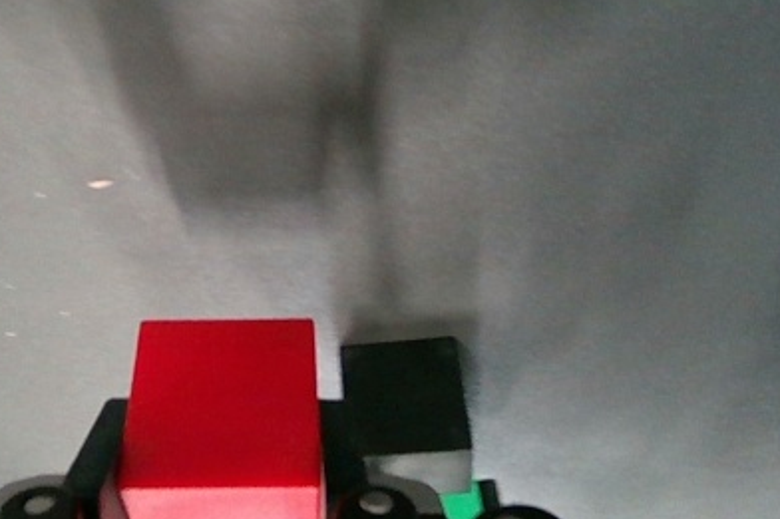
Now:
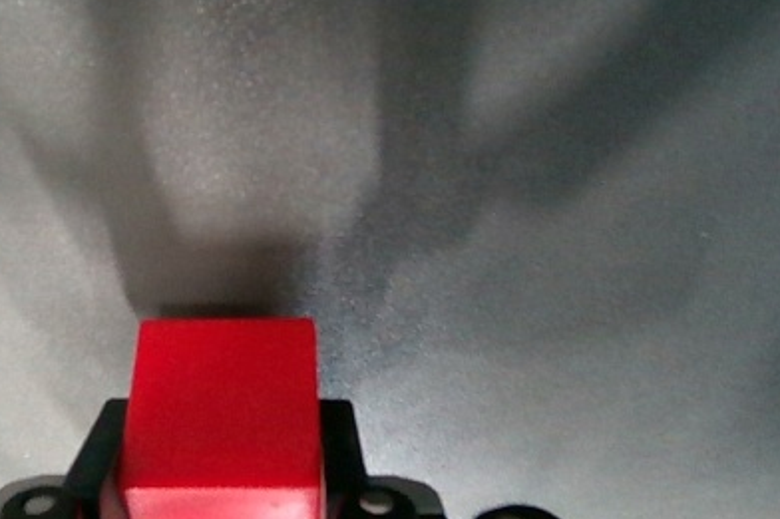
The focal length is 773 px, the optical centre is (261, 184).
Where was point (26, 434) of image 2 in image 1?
hidden
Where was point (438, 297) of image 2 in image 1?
[573, 274]
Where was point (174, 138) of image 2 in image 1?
[390, 163]
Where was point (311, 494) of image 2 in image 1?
moved
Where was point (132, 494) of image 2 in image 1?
moved
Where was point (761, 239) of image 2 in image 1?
out of view
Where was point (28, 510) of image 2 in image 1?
on the gripper
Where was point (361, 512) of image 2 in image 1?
on the gripper
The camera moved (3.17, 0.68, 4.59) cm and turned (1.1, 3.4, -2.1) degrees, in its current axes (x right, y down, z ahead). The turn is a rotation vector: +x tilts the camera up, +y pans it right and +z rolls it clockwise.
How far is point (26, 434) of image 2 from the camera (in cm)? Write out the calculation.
Match in image 1: hidden, so can't triangulate
Estimated depth ≈ 19.9 cm
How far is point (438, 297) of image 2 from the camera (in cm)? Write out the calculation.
Match in image 1: (573, 274)
Lens distortion: small
Without the rotation = (573, 274) rotated by (-1.1, -3.4, 2.1) degrees = (518, 297)
Parallax in x = 518 - 438 = 80 px
Pixels from centre = 518 - 261 = 257 px
Depth = (focal length · move right - pixels from centre · move ahead) / parallax = (773 · 3.17 - 257 · 4.59) / 80 = (2450.41 - 1179.63) / 80 = 1270.78 / 80 = 15.9 cm
